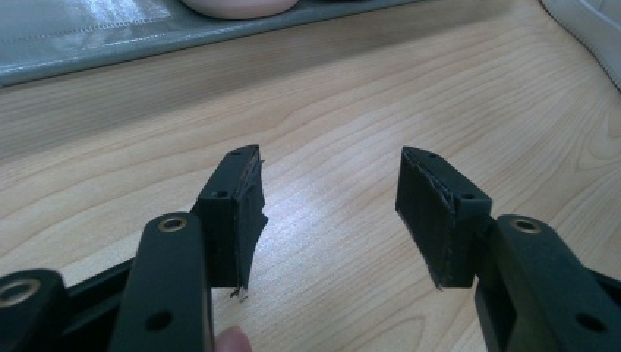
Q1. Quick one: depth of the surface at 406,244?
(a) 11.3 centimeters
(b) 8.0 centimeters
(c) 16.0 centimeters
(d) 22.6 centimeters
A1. c

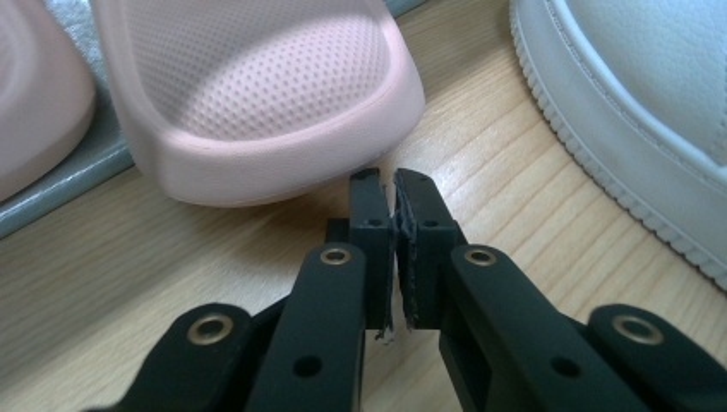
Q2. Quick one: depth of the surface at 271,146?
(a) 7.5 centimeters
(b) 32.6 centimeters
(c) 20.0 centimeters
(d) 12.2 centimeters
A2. a

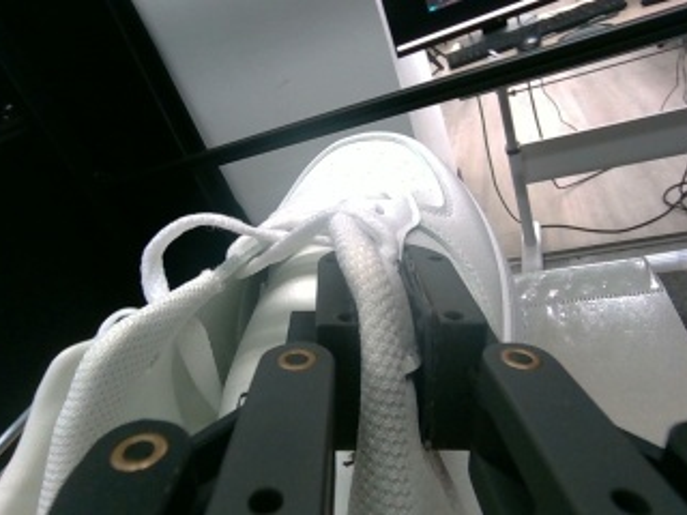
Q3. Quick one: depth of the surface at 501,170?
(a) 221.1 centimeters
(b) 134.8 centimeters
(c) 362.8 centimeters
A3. a

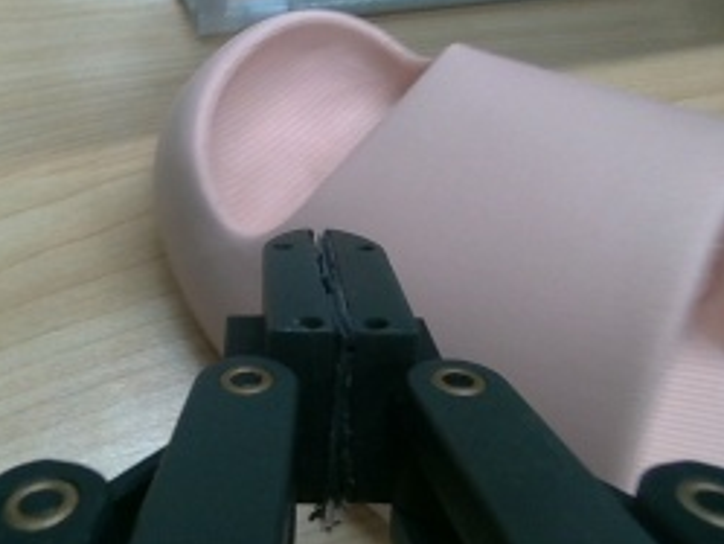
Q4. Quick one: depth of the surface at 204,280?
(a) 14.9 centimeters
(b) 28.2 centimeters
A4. a

